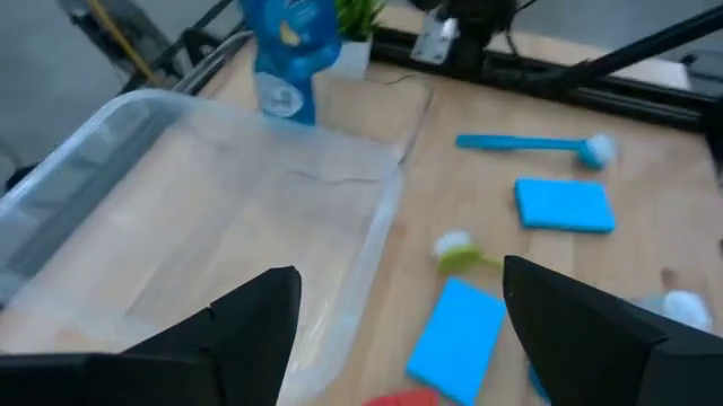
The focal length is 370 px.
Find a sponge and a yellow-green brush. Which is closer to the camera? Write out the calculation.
Sponge: pixel (447, 364), depth ~ 32.2 cm
Yellow-green brush: pixel (458, 254), depth ~ 36.5 cm
Depths: 32.2 < 36.5
Closer: sponge
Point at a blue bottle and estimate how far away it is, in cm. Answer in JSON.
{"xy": [292, 24], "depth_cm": 34.2}
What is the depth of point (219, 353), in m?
0.060
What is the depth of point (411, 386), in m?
0.325
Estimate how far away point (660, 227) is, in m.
0.432
